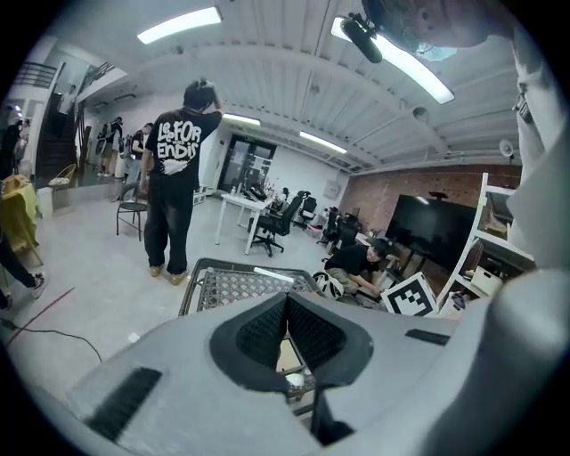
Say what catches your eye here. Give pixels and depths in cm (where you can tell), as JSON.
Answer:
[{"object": "table", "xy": [232, 288], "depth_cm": 50.0}, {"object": "black printed T-shirt", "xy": [178, 178]}]

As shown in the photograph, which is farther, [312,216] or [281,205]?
[312,216]

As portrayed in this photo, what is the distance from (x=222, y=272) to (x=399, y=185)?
11.319ft

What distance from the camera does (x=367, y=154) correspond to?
3.065 meters

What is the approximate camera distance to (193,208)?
2921 mm

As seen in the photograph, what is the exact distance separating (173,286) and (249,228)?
197.3cm

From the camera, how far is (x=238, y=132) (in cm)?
408.9

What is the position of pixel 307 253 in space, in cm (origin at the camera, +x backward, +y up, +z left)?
(-281.9, -58.8, -51.1)

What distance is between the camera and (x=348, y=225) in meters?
2.130

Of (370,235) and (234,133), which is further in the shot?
(234,133)

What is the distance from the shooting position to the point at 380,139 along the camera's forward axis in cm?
220.3

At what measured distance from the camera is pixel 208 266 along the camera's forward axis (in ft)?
1.805

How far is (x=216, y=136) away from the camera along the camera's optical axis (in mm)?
3629

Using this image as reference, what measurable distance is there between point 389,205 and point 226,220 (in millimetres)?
3711

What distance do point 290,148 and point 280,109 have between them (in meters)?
1.944

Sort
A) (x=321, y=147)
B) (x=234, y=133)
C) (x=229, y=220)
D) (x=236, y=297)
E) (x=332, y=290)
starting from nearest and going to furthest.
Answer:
(x=236, y=297) < (x=332, y=290) < (x=229, y=220) < (x=321, y=147) < (x=234, y=133)

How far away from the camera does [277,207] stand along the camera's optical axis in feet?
12.948

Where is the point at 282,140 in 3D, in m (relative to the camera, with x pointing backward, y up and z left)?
(-4.159, 2.956, 0.038)
